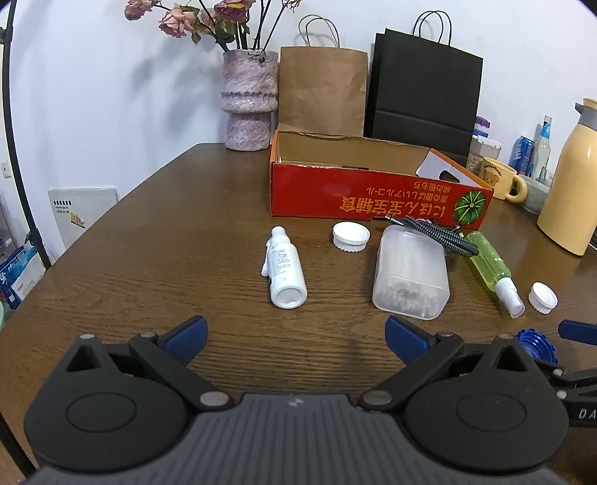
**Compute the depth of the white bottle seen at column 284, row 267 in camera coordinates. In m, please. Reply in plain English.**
The estimated depth of the white bottle seen at column 284, row 267 from the camera is 0.22 m.

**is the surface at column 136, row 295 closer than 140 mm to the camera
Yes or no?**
no

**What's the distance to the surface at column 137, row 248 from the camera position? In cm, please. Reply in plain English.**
Seen from the camera, the surface at column 137, row 248 lies at a depth of 27 cm.

